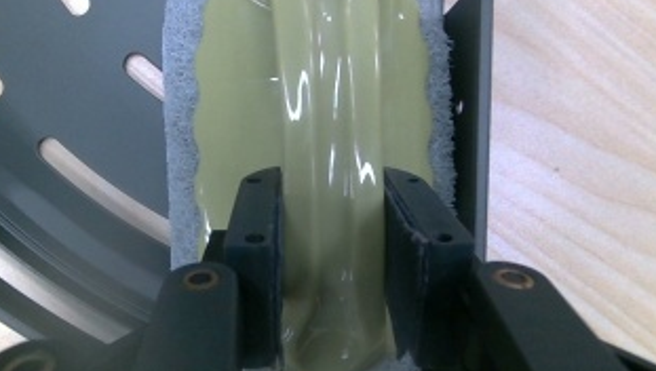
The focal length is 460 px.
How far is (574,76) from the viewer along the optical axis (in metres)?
0.155

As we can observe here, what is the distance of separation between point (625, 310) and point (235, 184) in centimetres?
13.9

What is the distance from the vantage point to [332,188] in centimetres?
8.9

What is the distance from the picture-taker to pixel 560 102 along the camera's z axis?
6.11 inches

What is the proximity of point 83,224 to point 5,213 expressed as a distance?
27 millimetres

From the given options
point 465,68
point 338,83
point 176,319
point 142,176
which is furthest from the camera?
point 142,176

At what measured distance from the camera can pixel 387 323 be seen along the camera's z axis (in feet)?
0.306

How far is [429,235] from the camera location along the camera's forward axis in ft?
0.255

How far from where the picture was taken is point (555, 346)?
6.0 cm

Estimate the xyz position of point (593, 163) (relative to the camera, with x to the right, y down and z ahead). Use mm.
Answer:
(86, -7, 157)

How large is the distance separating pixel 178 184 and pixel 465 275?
7.1cm

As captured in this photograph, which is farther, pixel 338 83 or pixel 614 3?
pixel 614 3

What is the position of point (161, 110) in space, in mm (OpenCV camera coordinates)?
(-55, -25, 146)

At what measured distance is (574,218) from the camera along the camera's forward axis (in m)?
0.157

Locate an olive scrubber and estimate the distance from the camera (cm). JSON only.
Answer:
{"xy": [317, 104], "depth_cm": 8.8}

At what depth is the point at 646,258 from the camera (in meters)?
0.159

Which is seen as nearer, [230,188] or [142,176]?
[230,188]

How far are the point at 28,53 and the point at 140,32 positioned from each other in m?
0.038
